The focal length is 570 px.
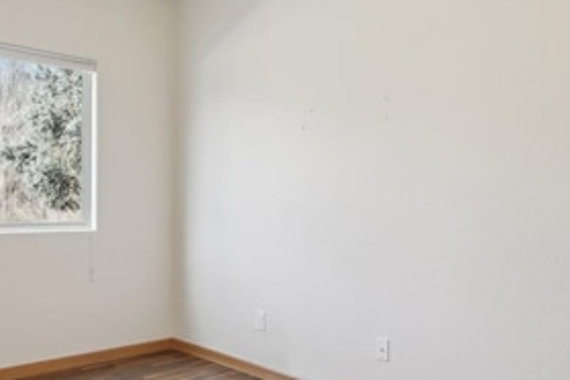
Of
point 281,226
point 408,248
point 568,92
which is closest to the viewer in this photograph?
point 568,92

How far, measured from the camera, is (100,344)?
3754 millimetres

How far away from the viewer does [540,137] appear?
2.52m

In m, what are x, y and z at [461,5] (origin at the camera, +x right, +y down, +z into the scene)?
(0.80, -0.85, 2.78)

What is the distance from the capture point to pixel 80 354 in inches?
143

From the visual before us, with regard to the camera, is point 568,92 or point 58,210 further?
point 58,210

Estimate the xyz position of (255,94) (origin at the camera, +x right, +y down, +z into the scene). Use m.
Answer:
(-0.21, -0.61, 3.69)

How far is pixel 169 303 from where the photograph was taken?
4198 mm

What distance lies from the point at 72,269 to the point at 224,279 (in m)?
1.02

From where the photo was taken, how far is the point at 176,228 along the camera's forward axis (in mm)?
4232

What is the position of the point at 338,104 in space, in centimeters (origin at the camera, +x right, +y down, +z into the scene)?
(28, -47, 324)

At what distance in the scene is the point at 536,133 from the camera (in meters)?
2.54

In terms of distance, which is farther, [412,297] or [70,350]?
[70,350]

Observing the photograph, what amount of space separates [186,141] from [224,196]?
595 millimetres

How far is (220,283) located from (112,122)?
135 cm

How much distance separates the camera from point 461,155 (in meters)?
2.75

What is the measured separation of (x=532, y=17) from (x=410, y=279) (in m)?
1.30

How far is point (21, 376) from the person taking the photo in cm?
332

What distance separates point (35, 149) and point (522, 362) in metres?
3.03

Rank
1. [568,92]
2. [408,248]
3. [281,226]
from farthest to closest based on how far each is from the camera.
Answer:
1. [281,226]
2. [408,248]
3. [568,92]

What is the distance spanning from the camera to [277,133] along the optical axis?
11.7 feet

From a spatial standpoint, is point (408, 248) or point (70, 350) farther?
point (70, 350)

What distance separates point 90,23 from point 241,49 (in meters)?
1.04
